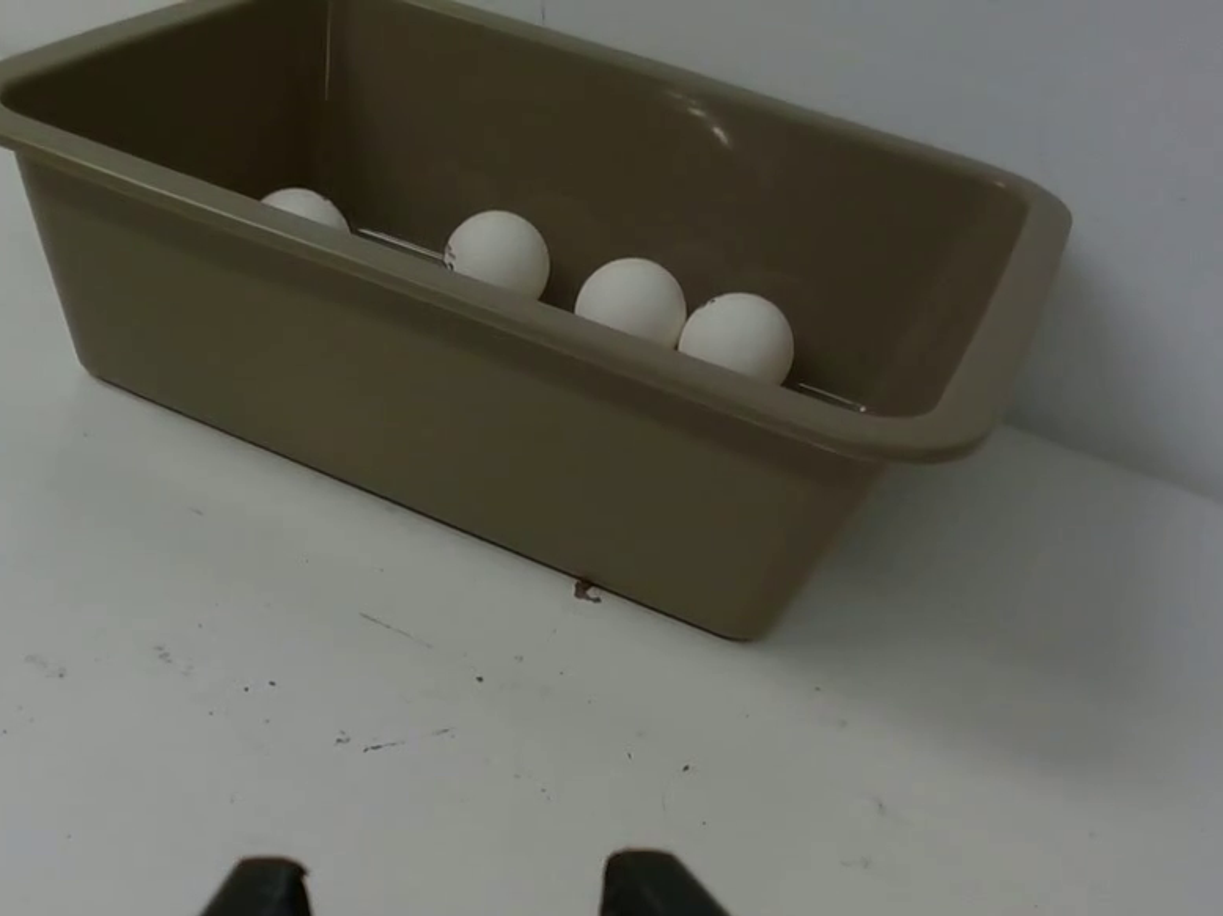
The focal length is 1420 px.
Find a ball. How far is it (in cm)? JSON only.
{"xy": [736, 332], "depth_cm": 49.2}
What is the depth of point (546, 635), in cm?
41.0
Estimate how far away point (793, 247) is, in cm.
51.7
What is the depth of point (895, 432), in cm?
33.4
